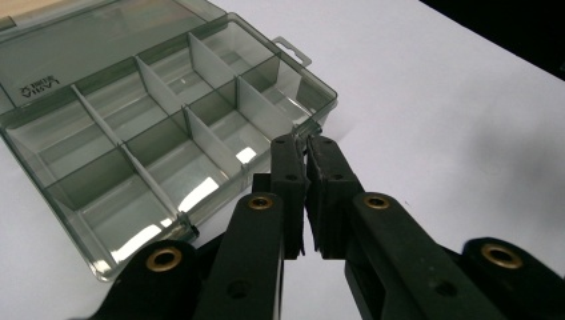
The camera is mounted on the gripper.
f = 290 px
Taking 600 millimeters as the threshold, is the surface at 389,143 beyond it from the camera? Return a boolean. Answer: false
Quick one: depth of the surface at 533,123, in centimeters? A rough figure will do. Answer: around 30 centimeters
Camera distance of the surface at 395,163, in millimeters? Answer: around 251 millimeters
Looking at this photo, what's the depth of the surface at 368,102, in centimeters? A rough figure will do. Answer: around 28 centimeters
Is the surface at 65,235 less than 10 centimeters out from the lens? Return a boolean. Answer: false
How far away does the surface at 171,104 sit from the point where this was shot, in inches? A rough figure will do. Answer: around 9 inches
